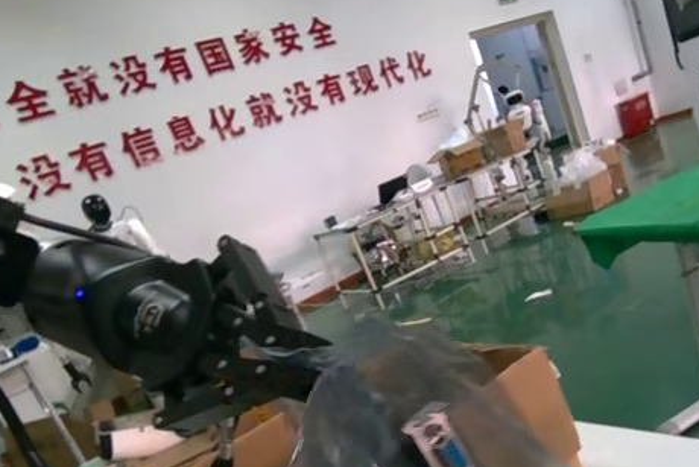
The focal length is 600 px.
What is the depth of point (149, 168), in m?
4.637
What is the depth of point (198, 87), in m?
4.774
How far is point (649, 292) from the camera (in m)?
2.942
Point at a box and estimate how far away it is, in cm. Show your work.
Location: (581, 200)
Edge pixels: (547, 214), (612, 186)
Span in the image = √((612 − 547)² + (214 − 186)²) = 71 px
Physical span ≈ 55.4 cm
Depth = focal length × physical span ÷ span in the image = 600 × 55.4 ÷ 71 = 468.2 cm
